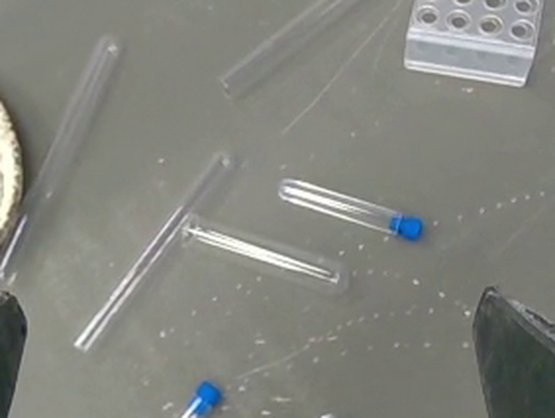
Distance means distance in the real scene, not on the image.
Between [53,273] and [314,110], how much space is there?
0.19 meters

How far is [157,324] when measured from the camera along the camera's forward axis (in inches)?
17.64

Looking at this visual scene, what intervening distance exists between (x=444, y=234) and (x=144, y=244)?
17.9cm

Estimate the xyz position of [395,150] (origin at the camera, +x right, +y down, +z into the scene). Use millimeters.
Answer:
(72, -36, 474)

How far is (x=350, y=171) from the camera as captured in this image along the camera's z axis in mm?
471

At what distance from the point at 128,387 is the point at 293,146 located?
17.6 cm

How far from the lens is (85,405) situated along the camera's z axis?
1.426 ft

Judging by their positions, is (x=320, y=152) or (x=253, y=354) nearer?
(x=253, y=354)

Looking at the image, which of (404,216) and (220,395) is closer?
(220,395)

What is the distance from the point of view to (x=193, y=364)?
1.435 feet

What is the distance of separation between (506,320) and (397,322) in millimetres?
305

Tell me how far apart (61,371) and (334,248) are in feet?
0.57

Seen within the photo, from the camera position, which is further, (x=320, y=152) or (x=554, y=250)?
(x=320, y=152)

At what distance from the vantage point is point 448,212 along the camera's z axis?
0.46 m

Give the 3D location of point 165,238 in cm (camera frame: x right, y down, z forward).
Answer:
(-6.8, 1.8, 46.8)

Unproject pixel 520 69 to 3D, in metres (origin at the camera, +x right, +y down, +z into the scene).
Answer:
(0.146, -0.084, 0.464)

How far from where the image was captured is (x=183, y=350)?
0.44 meters

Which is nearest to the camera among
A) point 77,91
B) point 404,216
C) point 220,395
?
point 220,395

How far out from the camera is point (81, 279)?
46.4cm

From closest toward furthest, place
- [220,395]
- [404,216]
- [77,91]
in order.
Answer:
[220,395]
[404,216]
[77,91]

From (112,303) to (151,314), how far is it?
0.084ft

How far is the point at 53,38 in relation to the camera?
20.98 inches

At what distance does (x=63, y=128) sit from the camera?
505 millimetres
